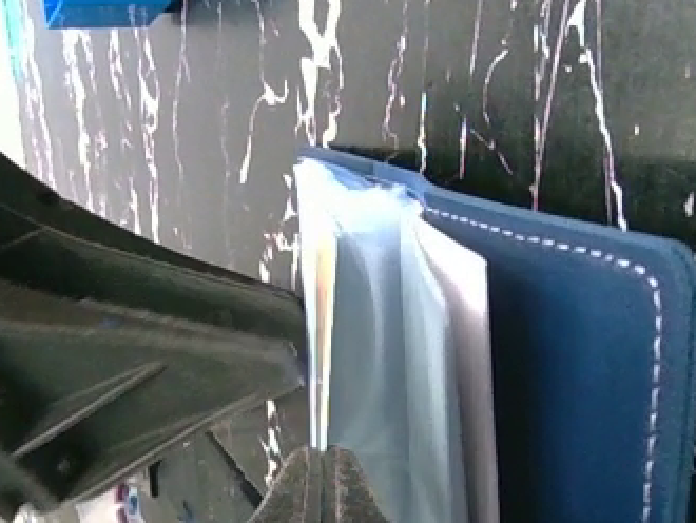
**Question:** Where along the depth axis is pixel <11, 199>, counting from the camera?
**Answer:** Its depth is about 0.229m.

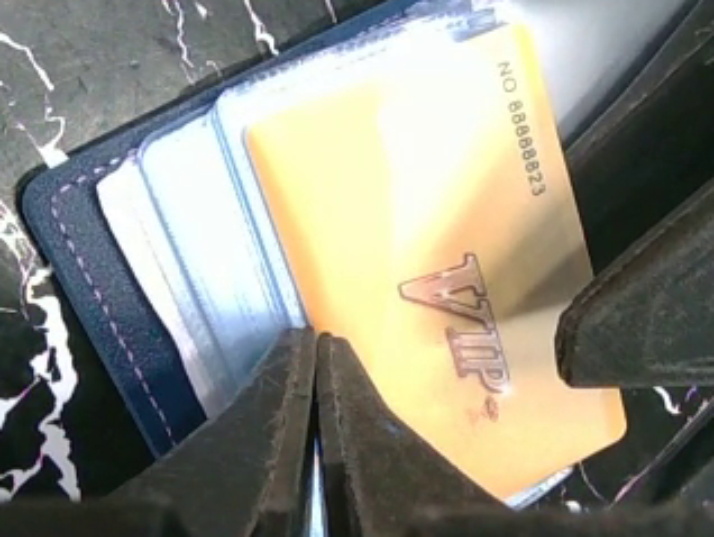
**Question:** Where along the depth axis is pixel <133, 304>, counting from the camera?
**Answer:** Its depth is about 0.139m.

